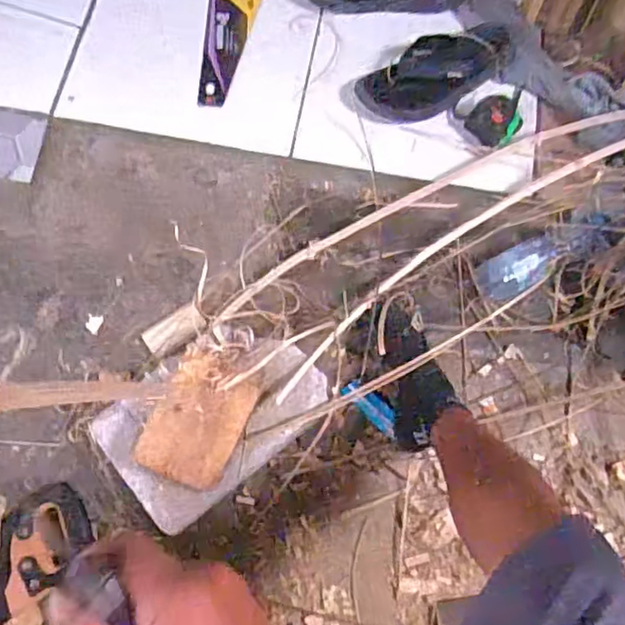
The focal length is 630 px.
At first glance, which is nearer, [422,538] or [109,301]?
[422,538]

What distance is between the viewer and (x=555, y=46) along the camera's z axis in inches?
44.68

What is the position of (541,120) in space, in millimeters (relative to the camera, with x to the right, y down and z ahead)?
(389, -327, 1086)

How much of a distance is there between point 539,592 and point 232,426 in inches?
18.15

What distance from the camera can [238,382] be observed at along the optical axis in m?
0.85

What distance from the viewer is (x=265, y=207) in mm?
1062

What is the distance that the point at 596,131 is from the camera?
102.4 centimetres

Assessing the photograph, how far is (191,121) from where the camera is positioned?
106.9cm

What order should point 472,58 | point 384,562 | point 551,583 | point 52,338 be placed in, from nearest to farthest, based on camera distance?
1. point 551,583
2. point 384,562
3. point 52,338
4. point 472,58

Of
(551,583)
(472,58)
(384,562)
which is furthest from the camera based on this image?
(472,58)

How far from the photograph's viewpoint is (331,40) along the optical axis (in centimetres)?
113.4

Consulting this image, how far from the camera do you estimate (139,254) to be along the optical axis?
1.04 meters

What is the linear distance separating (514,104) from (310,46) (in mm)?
371

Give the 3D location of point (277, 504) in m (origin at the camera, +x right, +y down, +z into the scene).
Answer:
(-0.051, 0.278, 0.901)

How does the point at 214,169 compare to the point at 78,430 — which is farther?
the point at 214,169

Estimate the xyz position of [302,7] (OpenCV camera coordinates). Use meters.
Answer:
(-0.019, -0.550, 1.151)

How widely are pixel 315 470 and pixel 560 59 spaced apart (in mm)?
827

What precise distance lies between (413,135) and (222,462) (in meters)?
0.63

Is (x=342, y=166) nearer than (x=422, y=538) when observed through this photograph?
No

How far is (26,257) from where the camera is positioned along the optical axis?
1023 mm

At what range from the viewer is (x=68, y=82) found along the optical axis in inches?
42.58

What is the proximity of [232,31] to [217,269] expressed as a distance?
44.1 centimetres

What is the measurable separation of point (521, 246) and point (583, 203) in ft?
0.40
